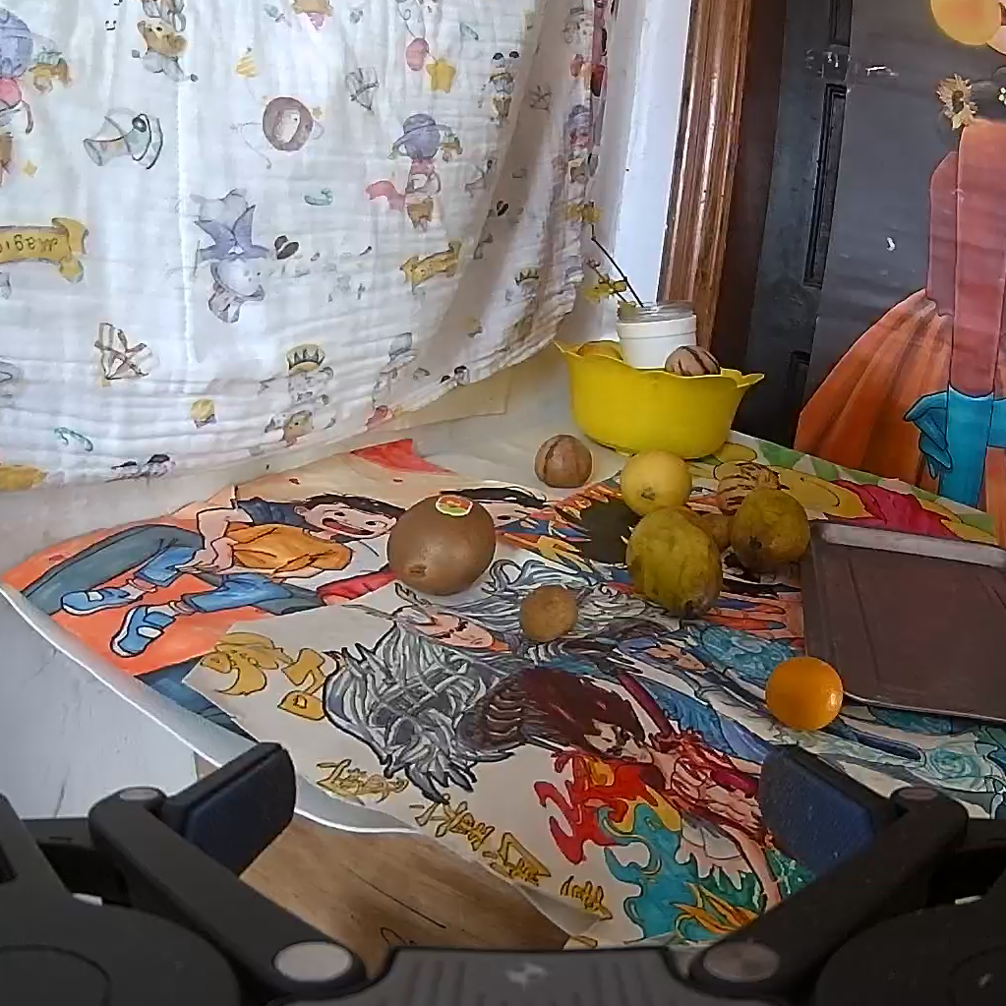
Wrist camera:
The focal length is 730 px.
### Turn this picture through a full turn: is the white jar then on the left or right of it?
Right.

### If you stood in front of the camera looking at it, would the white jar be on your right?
No.

